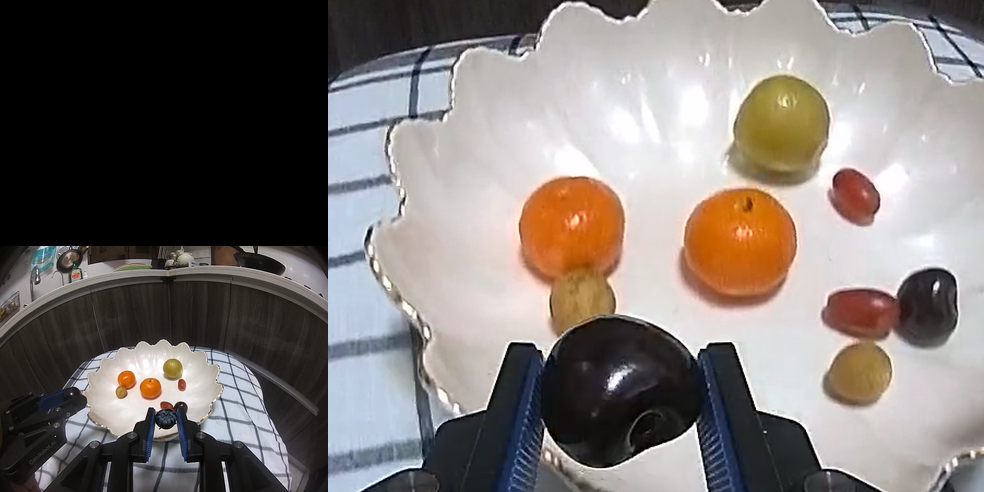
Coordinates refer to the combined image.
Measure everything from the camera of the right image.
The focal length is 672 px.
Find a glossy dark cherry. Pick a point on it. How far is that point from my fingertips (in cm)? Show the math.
Where the fingertips would meet: at (616, 367), depth ≈ 13.1 cm
Glossy dark cherry: at (623, 408), depth ≈ 10.7 cm
Ahead = object depth - fingertip depth = 10.7 - 13.1 = -2.4 cm
Right of the fingertips ≈ 0.1 cm
Down from the fingertips ≈ 0.1 cm
Straight-line distance = √(ahead² + right² + down²) = √((-2.4)² + 0.1² + 0.1²) = 2.4 cm
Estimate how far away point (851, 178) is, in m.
0.303
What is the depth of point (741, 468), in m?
0.082
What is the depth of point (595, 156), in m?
0.333
